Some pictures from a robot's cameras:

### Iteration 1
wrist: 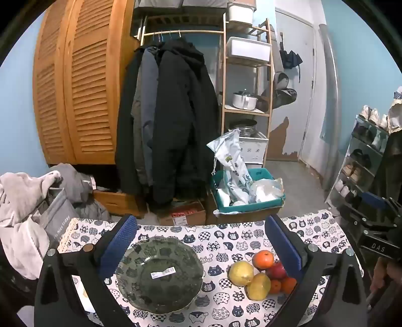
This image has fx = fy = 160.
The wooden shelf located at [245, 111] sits 80 centimeters from the camera.
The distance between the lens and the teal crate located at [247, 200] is 71 centimeters.

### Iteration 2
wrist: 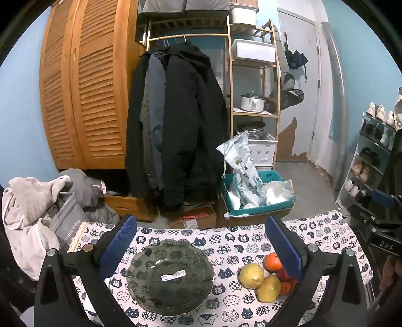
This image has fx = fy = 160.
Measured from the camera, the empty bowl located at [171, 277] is 37 centimeters away.
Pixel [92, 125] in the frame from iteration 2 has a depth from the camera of 66 centimeters.
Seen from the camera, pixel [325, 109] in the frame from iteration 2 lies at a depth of 130 centimeters.

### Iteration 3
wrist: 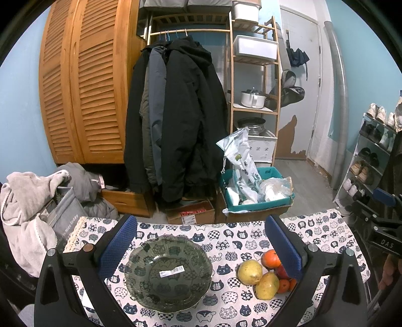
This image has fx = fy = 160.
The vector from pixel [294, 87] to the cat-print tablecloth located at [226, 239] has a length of 92 centimeters.
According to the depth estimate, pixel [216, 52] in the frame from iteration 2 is 86 centimeters from the camera.

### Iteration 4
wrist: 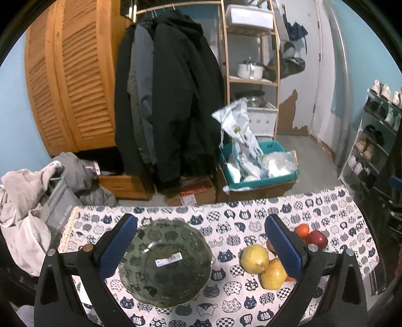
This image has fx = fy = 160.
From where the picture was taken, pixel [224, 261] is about 33 centimeters away.
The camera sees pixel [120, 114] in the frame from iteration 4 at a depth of 55 centimeters.
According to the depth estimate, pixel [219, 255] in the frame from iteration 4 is 35 centimeters from the camera.
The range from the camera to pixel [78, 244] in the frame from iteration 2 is 40 centimeters.
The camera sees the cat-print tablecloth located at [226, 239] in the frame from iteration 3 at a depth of 45 centimeters.
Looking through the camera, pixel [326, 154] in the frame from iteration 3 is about 143 centimeters away.
